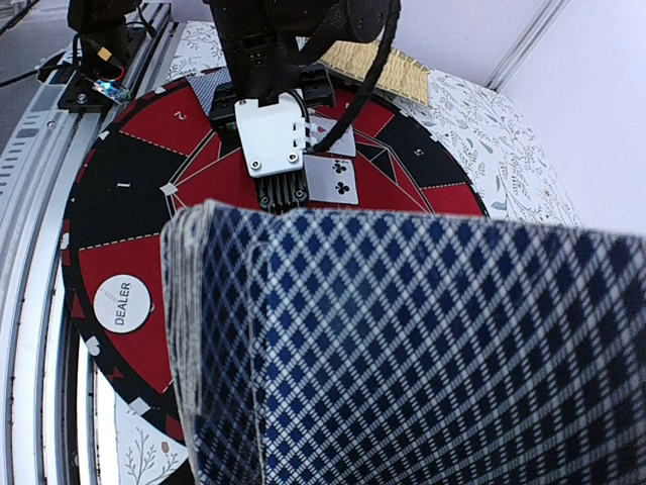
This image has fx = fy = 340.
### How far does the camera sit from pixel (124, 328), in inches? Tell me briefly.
The distance from the camera to pixel (124, 328) is 8.8 inches.

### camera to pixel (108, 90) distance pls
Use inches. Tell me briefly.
The estimated depth of pixel (108, 90) from the camera is 12.4 inches.

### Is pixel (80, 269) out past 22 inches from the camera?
no

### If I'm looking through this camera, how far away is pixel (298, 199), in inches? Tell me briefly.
The distance between the lens and pixel (298, 199) is 8.9 inches.

